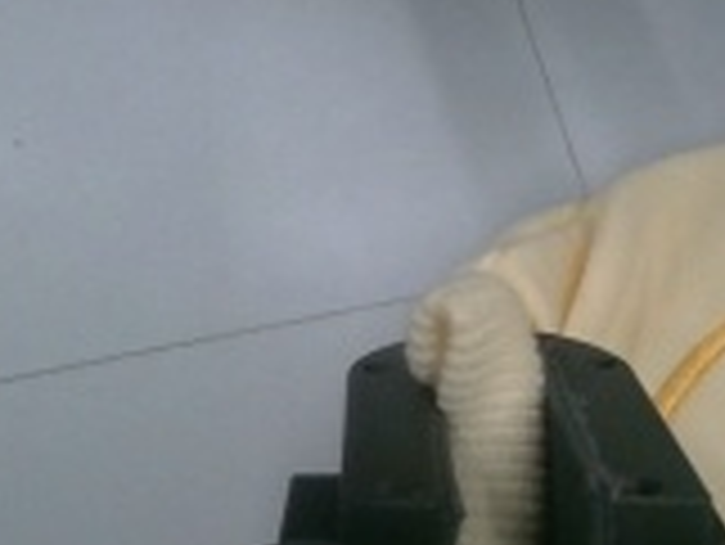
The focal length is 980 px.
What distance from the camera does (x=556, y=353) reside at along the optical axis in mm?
102

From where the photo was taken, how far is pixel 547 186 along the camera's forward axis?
0.498 ft

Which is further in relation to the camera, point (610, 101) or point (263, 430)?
point (610, 101)

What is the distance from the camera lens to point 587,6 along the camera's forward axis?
0.553ft

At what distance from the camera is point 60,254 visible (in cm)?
15.2

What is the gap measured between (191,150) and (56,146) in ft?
0.07

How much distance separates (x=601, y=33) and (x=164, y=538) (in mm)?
106

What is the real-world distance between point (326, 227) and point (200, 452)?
0.04 meters

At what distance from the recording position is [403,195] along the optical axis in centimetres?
15.3

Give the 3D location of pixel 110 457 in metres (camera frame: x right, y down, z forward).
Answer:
(-0.035, 0.026, 0.135)

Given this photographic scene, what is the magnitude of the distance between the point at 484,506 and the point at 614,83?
93mm

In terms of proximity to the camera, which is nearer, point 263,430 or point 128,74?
point 263,430

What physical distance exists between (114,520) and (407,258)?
2.21 inches

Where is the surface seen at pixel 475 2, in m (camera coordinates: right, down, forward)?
(0.019, -0.045, 0.170)

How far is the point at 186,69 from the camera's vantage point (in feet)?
0.55

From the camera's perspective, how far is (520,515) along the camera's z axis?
0.09 metres

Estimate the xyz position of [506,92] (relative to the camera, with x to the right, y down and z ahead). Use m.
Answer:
(0.023, -0.029, 0.161)

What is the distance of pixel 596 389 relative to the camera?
9.2 centimetres

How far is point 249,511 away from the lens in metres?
0.13

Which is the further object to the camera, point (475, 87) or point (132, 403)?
point (475, 87)

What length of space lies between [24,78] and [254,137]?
4.2cm
